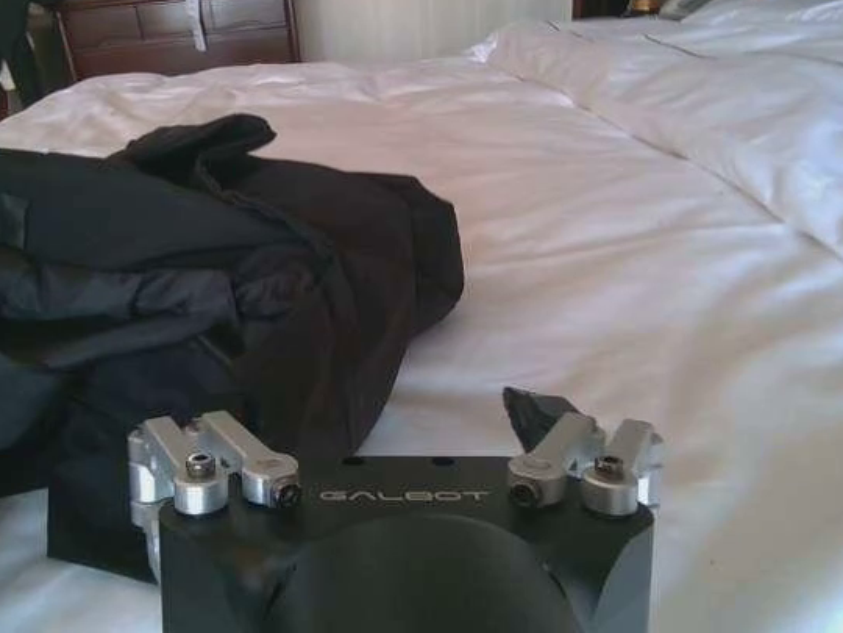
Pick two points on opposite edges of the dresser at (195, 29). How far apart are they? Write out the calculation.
Physical size ≈ 115.4 cm
Edges: (63, 41), (296, 20)
Size in pixels = sqrt((296 - 63)^2 + (41 - 20)^2) = 234 px
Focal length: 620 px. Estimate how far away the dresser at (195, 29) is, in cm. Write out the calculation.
Distance = focal length * physical size / size in pixels = 620 * 115.4 / 234 = 305.8 cm
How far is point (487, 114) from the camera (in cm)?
81.4
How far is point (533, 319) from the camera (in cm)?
35.7
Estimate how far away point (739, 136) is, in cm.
51.4
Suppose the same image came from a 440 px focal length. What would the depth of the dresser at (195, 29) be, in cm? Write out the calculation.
Distance = focal length * physical size / size in pixels = 440 * 115.4 / 234 = 217.0 cm
